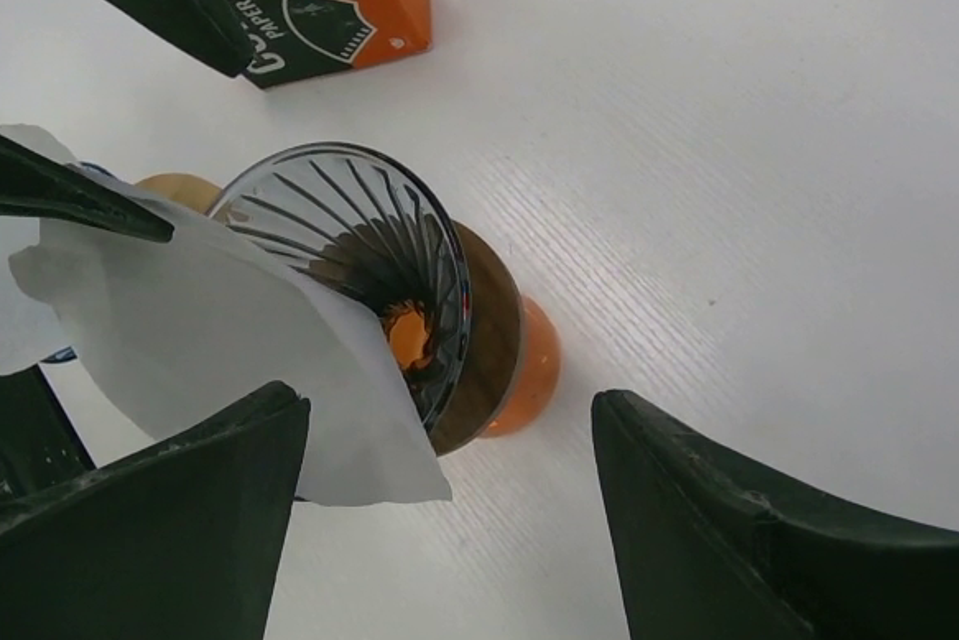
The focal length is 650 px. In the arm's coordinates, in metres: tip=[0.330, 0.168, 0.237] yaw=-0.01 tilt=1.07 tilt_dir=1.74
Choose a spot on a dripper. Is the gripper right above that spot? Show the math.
Dripper: pixel (367, 237)
Going straight down, the gripper lands at: (574, 413)
Gap right in the picture ≈ -0.056 m
Gap up in the picture ≈ 0.062 m
Picture right, in the arm's axes = (cos(yaw), sin(yaw)) = (cos(-0.01), sin(-0.01)) = (1.000, -0.010)
Picture up, in the arm's axes = (-sin(yaw), cos(yaw)) = (0.010, 1.000)
Move = gap right · picture right + gap up · picture up = -0.056 · (1.000, -0.010) + 0.062 · (0.010, 1.000) = (-0.055, 0.063) m
Goal = tip + move = (0.330, 0.168) + (-0.055, 0.063) = (0.275, 0.231) m
Length of the move = √((-0.055)² + 0.063²) = 0.084 m
Lined up (within 0.02 m)? 0.084 ≥ 0.02, so no
